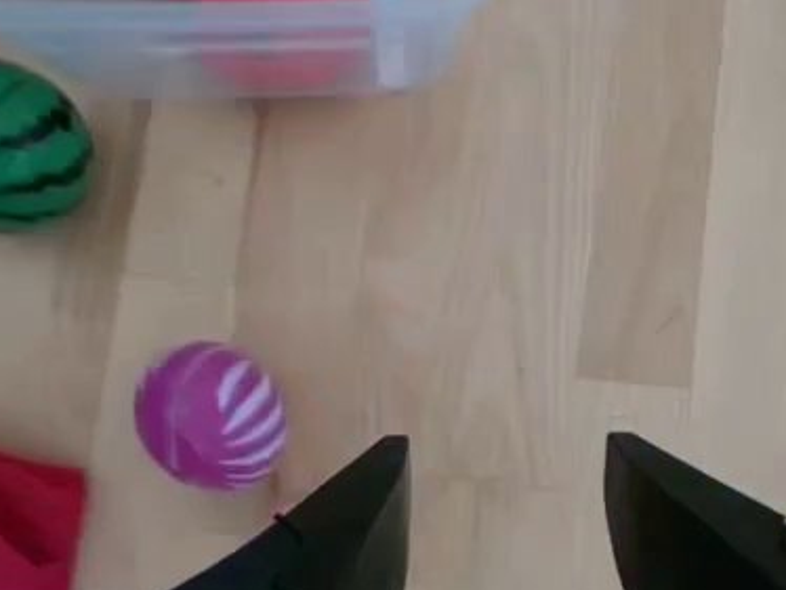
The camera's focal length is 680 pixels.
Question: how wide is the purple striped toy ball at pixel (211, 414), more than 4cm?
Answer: Yes

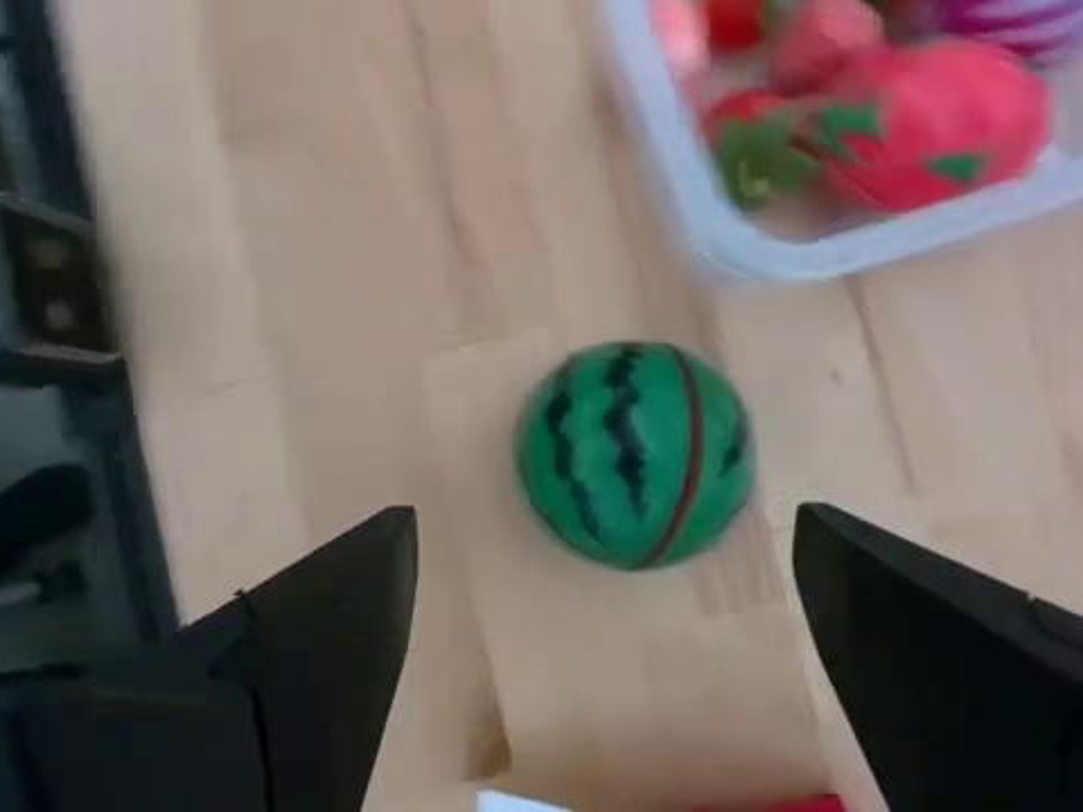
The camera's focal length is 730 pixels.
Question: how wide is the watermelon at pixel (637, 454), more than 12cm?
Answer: No

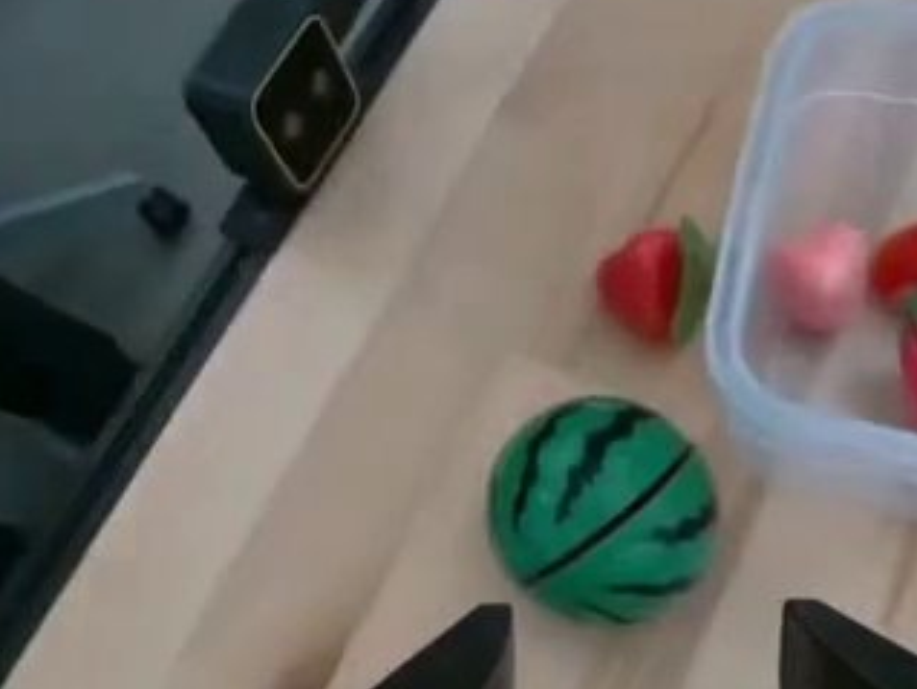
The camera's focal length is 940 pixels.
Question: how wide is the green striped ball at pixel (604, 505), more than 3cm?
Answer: Yes

